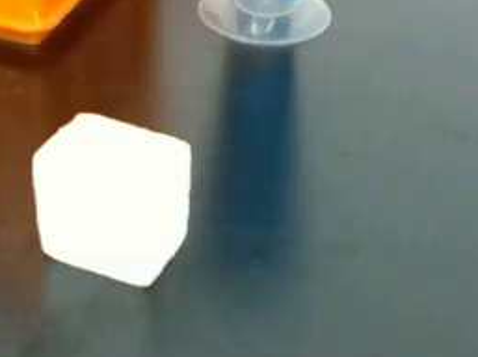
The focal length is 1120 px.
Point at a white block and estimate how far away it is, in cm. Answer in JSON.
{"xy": [112, 179], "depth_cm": 31.7}
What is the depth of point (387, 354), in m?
0.321
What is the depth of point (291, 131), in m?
0.407
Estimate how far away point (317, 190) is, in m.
0.380
